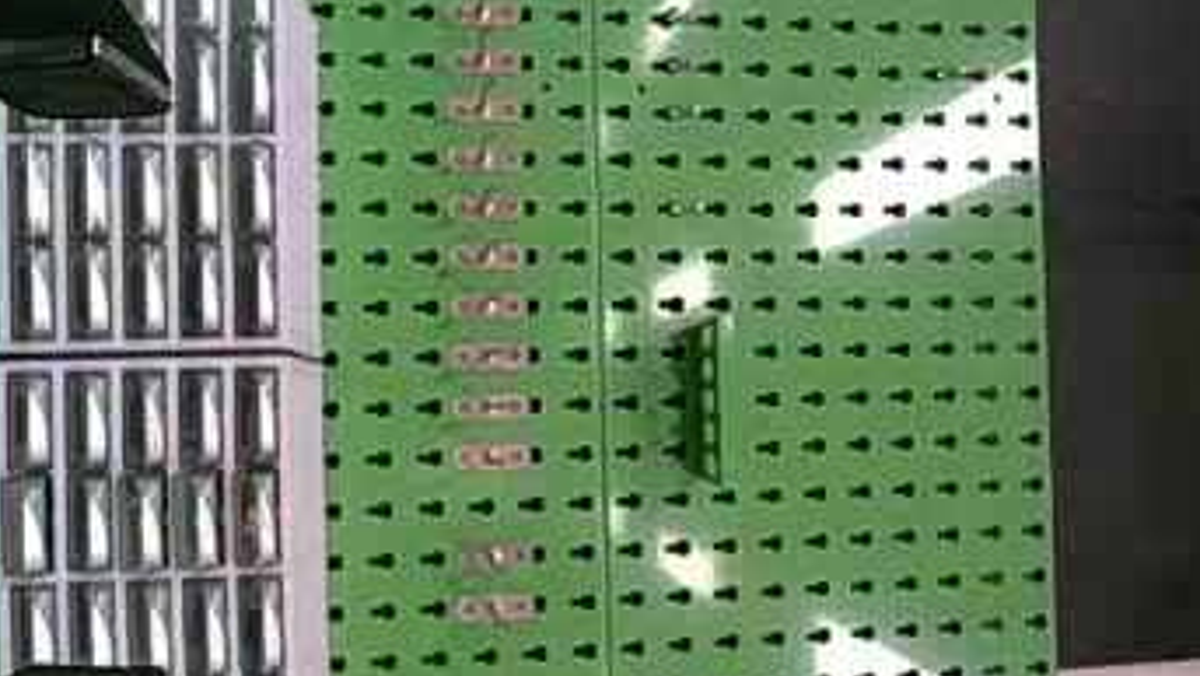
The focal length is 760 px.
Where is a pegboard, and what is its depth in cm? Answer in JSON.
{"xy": [764, 120], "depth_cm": 80.0}
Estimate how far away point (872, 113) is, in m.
0.804
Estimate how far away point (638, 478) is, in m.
0.771
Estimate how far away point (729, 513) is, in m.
0.780
